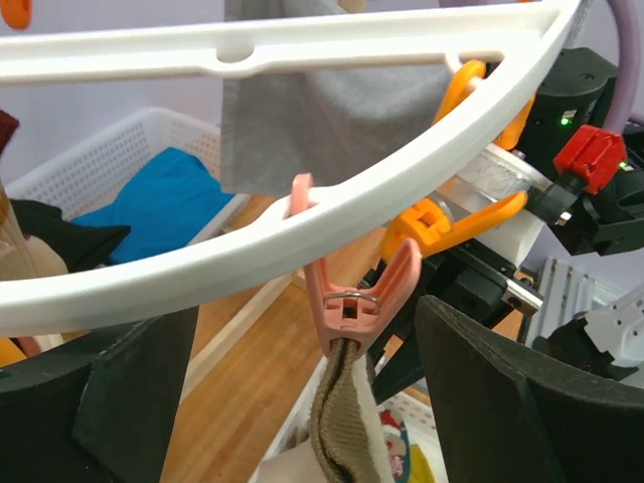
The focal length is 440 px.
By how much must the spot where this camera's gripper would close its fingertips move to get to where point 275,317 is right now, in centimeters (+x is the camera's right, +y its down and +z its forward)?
(-6.3, 9.0, 47.9)

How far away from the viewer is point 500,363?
3.44 inches

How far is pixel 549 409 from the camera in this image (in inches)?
2.69

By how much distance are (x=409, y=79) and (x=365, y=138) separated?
0.207ft

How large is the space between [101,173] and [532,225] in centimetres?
68.1

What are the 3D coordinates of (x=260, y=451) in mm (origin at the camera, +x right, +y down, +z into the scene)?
(-72, 243, 496)

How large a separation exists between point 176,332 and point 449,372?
0.257 feet

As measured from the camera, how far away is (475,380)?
0.098 metres

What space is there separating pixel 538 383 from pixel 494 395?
15 mm

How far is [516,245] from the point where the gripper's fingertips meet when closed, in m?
0.114

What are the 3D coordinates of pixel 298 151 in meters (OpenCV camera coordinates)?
(-0.027, -0.101, 0.488)

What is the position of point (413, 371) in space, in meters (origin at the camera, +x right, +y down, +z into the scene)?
(0.049, 0.071, 0.237)

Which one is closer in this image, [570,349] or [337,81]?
[337,81]

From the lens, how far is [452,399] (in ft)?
0.371

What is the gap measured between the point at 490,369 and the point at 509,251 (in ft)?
0.440

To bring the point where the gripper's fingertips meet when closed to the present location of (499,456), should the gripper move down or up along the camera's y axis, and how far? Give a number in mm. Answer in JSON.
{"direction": "down", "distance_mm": 22}

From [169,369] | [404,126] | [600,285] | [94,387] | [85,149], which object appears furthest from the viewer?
[600,285]

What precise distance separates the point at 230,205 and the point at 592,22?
1.861ft

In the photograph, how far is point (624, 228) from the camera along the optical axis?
27.0 cm

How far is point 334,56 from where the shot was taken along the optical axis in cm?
12.7

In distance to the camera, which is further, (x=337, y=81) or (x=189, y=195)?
(x=189, y=195)

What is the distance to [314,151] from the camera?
18.82 inches

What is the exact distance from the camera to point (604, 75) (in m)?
0.223

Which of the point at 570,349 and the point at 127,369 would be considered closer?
the point at 127,369

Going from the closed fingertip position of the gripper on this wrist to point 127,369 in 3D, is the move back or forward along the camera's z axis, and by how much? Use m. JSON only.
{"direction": "back", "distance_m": 0.056}

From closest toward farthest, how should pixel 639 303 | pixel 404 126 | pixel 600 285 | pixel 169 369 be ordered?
pixel 169 369 < pixel 404 126 < pixel 639 303 < pixel 600 285

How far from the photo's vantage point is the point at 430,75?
0.377 m
